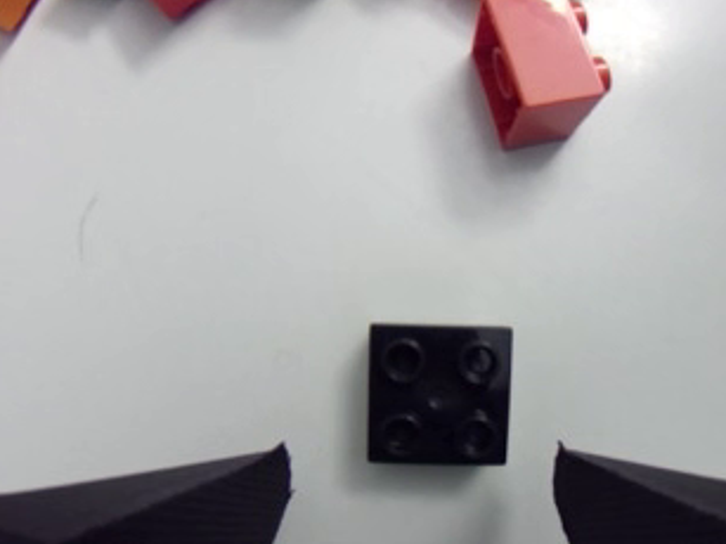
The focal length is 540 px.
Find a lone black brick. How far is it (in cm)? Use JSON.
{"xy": [441, 393], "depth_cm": 11.7}
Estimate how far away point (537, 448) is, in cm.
13.5
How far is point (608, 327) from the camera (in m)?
0.135
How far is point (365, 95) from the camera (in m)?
0.134
